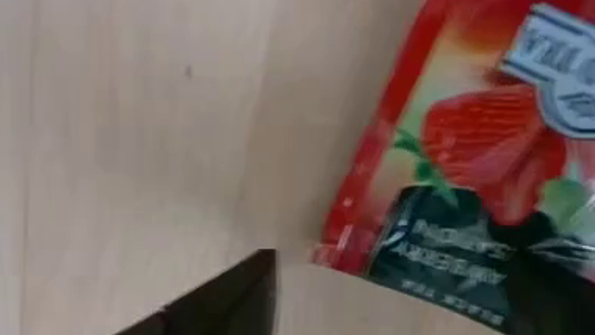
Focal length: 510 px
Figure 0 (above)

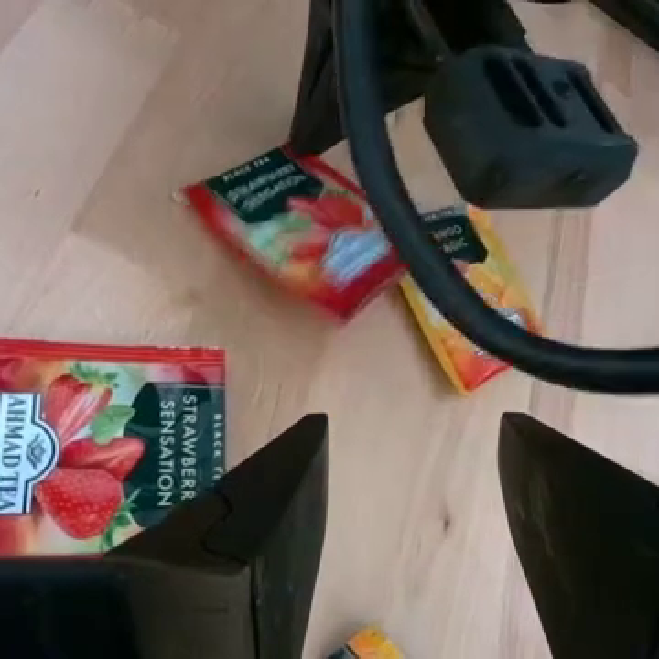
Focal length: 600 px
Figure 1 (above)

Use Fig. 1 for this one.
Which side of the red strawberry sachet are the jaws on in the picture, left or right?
right

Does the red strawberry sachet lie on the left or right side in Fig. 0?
right

